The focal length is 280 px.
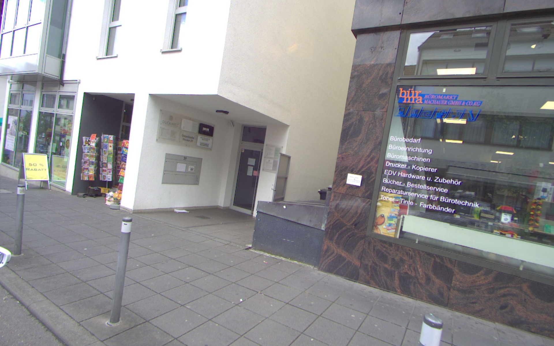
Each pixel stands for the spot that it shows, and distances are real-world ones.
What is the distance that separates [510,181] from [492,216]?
171cm

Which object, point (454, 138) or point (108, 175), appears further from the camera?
point (454, 138)

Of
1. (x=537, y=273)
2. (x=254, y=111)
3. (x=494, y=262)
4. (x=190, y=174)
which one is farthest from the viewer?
(x=190, y=174)

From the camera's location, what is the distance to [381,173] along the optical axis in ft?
13.2

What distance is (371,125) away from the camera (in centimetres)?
406

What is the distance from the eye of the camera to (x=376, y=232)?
4.11 meters

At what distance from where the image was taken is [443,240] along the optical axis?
3.67m

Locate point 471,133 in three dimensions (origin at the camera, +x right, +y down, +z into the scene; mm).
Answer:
(6385, -1499, 9422)

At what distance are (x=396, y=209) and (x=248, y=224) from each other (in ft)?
14.7

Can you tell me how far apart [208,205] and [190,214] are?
1.26 m

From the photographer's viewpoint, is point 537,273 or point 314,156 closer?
point 537,273

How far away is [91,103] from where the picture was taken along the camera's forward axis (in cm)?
886

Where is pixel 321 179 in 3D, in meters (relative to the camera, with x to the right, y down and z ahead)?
(1.70, -0.04, 11.09)

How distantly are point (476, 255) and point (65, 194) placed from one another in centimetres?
1075

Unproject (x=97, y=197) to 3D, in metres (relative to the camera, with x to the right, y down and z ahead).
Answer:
(-5.73, 0.50, 9.00)

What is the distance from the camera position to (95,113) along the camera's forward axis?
355 inches

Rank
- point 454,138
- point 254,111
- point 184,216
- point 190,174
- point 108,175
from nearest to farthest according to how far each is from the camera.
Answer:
point 254,111, point 184,216, point 190,174, point 108,175, point 454,138

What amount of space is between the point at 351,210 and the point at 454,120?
172 cm

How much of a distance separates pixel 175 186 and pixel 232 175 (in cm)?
219

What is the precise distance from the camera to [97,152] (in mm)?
8883

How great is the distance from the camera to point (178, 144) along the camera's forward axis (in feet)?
26.2

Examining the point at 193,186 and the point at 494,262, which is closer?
the point at 494,262

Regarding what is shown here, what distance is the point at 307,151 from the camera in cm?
971
